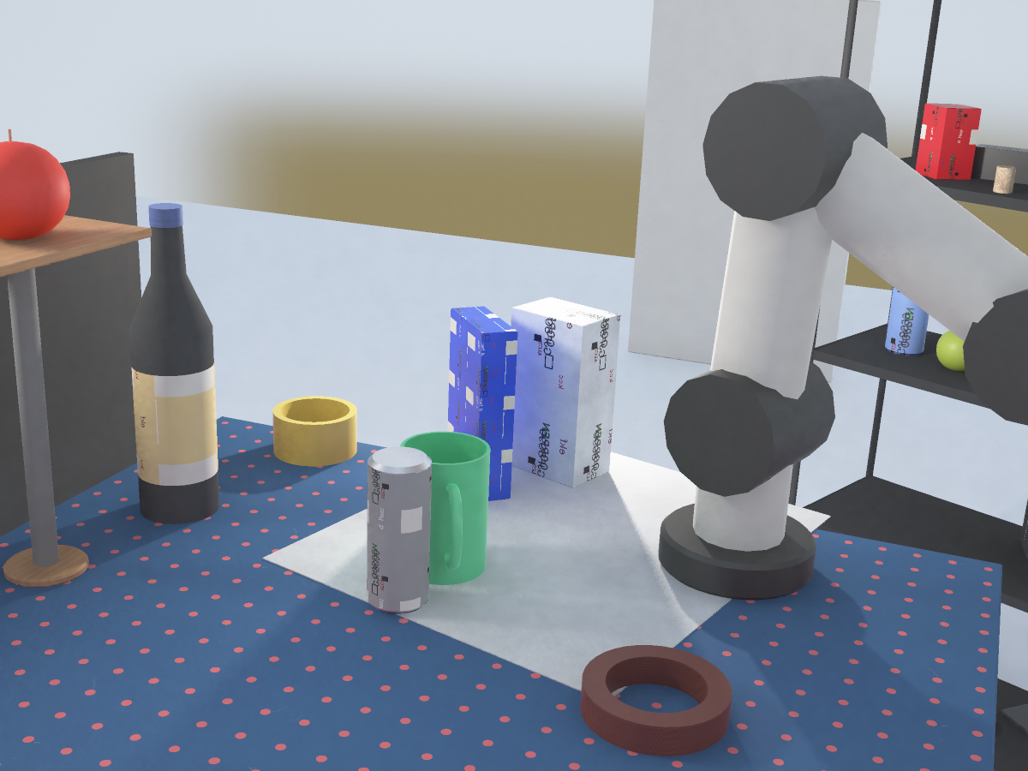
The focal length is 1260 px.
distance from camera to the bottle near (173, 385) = 116 centimetres
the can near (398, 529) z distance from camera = 103 centimetres
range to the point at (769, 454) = 105 centimetres
